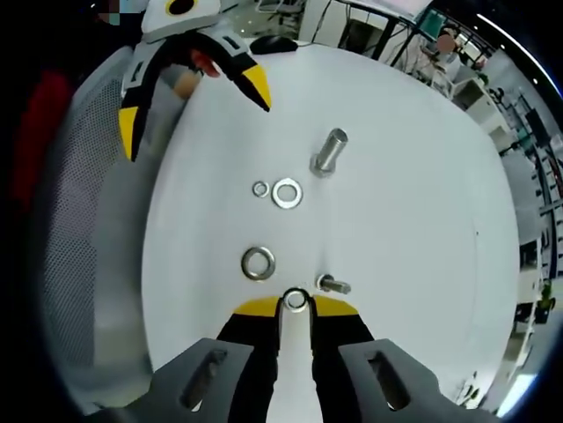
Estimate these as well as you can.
Of the point at (x=311, y=278) and the point at (x=299, y=66), which sits deeper in the scene? Answer: the point at (x=299, y=66)
Looking at this photo, would you say the point at (x=371, y=143) is nearer to the camera than the point at (x=300, y=205)? Answer yes or no. Answer: no
So how far away from us is the point at (x=401, y=314) in this picture? Answer: 18.8 cm
does the camera sit more than 6 cm from the point at (x=170, y=354)
Answer yes or no. Answer: yes
